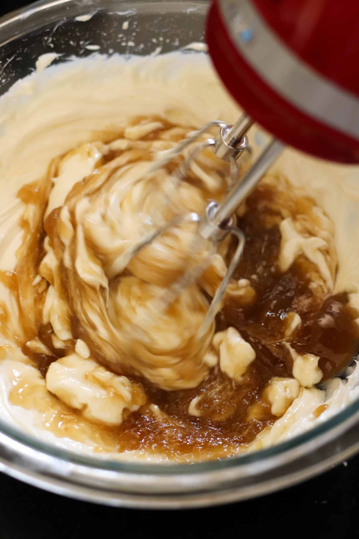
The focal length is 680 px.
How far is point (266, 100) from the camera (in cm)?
27.5
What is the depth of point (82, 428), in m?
0.413
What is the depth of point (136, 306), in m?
0.470
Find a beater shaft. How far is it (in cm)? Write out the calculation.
Location: (246, 183)
Edge pixels: (213, 225), (281, 142)
Size in the image = √((281 - 213)² + (225 - 142)²) = 107 px
Physical size ≈ 5.3 cm
Depth = focal length · physical size / size in the image = 680 · 5.3 / 107 = 33.7 cm
